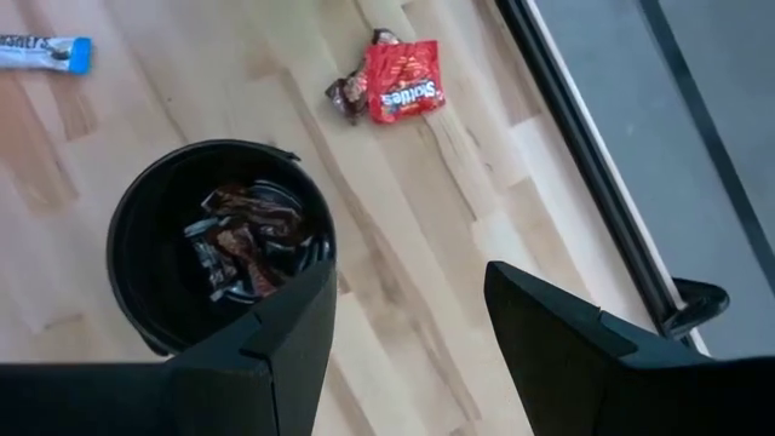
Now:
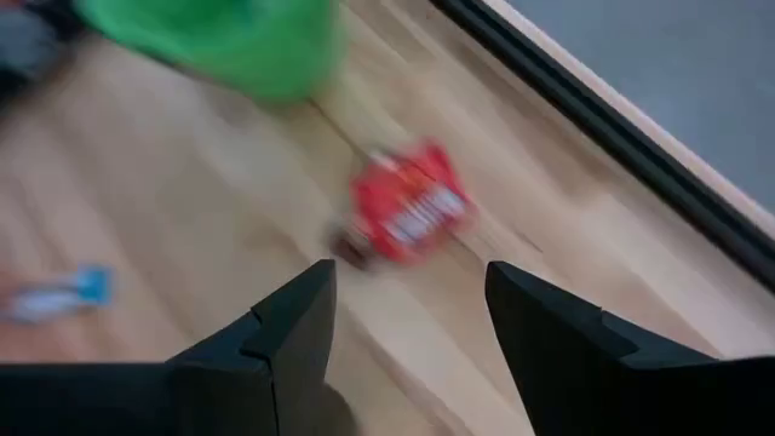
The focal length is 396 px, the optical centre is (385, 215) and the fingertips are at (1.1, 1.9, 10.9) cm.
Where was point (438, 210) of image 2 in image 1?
[418, 93]
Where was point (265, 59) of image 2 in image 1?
out of view
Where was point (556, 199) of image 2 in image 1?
[499, 115]
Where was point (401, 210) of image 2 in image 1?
[392, 83]
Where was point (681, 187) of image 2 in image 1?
[586, 146]
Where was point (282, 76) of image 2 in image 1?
out of view
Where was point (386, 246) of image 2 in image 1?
[374, 107]
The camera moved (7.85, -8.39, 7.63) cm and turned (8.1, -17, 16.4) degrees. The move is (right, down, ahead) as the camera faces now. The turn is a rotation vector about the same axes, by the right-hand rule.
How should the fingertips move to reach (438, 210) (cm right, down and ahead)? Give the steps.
Same point in image 1: (418, 93)
Lens distortion: small
With the camera's turn undone = (418, 93) rotated by (-8.1, 17, -16.4) degrees = (508, 125)
Shift in y = 125 − 210 = -85 px
Pixels from centre = 125 − 215 = -90 px
Depth = (focal length × move down − pixels from centre × move ahead) / shift = (396 × (-8.39) − (-90) × 7.63) / (-85) = (-3322.44 − (-686.7)) / (-85) = -2635.74 / (-85) = 31.0 cm
Right of the camera = (x − centre x) × depth / focal length = (438 − 385) × 31.0 / 396 = 4.1 cm
Down from the camera = (y − centre y) × depth / focal length = (210 − 215) × 31.0 / 396 = -0.4 cm
From the fingertips = (right, down, depth) − fingertips = (4.1, -0.4, 31.0) − (1.1, 1.9, 10.9) = (3.0, -2.3, 20.1) cm
Between the fingers? no
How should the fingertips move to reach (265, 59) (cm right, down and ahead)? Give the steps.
Same point in image 1: out of view, so can't triangulate
Estimated depth ≈ 25.0 cm
Right of the camera = (x − centre x) × depth / focal length = (265 − 385) × 25.0 / 396 = -7.6 cm
Down from the camera = (y − centre y) × depth / focal length = (59 − 215) × 25.0 / 396 = -9.8 cm
From the fingertips = (right, down, depth) − fingertips = (-7.6, -9.8, 25.0) − (1.1, 1.9, 10.9) = (-8.7, -11.7, 14.1) cm
Between the fingers? no
